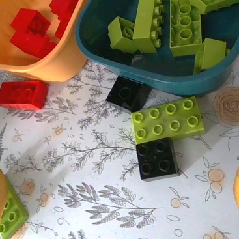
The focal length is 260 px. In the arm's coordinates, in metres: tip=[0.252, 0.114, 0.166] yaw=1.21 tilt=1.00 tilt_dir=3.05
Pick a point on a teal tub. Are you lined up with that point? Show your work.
Teal tub: at (187, 80)
Where the gripper would land, going straight down: (188, 202)
Offset right in the picture ≈ 0.021 m
Offset up in the picture ≈ 0.080 m
Picture right, in the arm's axes = (cos(yaw), sin(yaw)) = (cos(1.21), sin(1.21)) = (0.353, 0.936)
Picture up, in the arm's axes = (-sin(yaw), cos(yaw)) = (-0.936, 0.353)
Move = offset right · picture right + offset up · picture up = 0.021 · (0.353, 0.936) + 0.080 · (-0.936, 0.353) = (-0.067, 0.048) m
Goal = tip + move = (0.252, 0.114) + (-0.067, 0.048) = (0.185, 0.162) m
Distance to move = √((-0.067)² + 0.048²) = 0.082 m
Lined up (within 0.02 m)? 0.082 ≥ 0.02, so no
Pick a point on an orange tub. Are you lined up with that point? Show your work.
Orange tub: at (37, 64)
Where the gripper would land, going straight down: (188, 202)
Offset right in the picture ≈ -0.123 m
Offset up in the picture ≈ 0.131 m
Picture right, in the arm's axes = (cos(yaw), sin(yaw)) = (cos(1.21), sin(1.21)) = (0.353, 0.936)
Picture up, in the arm's axes = (-sin(yaw), cos(yaw)) = (-0.936, 0.353)
Move = offset right · picture right + offset up · picture up = -0.123 · (0.353, 0.936) + 0.131 · (-0.936, 0.353) = (-0.166, -0.069) m
Goal = tip + move = (0.252, 0.114) + (-0.166, -0.069) = (0.086, 0.045) m
Distance to move = √((-0.166)² + (-0.069)²) = 0.180 m
Lined up (within 0.02 m)? 0.180 ≥ 0.02, so no
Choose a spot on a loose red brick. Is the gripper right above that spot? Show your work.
Loose red brick: at (22, 93)
Where the gripper would land, going straight down: (188, 202)
Offset right in the picture ≈ -0.182 m
Offset up in the picture ≈ 0.130 m
Picture right, in the arm's axes = (cos(yaw), sin(yaw)) = (cos(1.21), sin(1.21)) = (0.353, 0.936)
Picture up, in the arm's axes = (-sin(yaw), cos(yaw)) = (-0.936, 0.353)
Move = offset right · picture right + offset up · picture up = -0.182 · (0.353, 0.936) + 0.130 · (-0.936, 0.353) = (-0.186, -0.124) m
Goal = tip + move = (0.252, 0.114) + (-0.186, -0.124) = (0.066, -0.010) m
Distance to move = √((-0.186)² + (-0.124)²) = 0.224 m
Lined up (within 0.02 m)? 0.224 ≥ 0.02, so no
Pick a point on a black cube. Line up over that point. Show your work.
Black cube: at (129, 93)
Where the gripper would land, going straight down: (188, 202)
Offset right in the picture ≈ -0.040 m
Offset up in the picture ≈ 0.101 m
Picture right, in the arm's axes = (cos(yaw), sin(yaw)) = (cos(1.21), sin(1.21)) = (0.353, 0.936)
Picture up, in the arm's axes = (-sin(yaw), cos(yaw)) = (-0.936, 0.353)
Move = offset right · picture right + offset up · picture up = -0.040 · (0.353, 0.936) + 0.101 · (-0.936, 0.353) = (-0.109, -0.002) m
Goal = tip + move = (0.252, 0.114) + (-0.109, -0.002) = (0.143, 0.112) m
Distance to move = √((-0.109)² + (-0.002)²) = 0.109 m
Lined up before moving (within 0.02 m)? 0.109 ≥ 0.02, so no
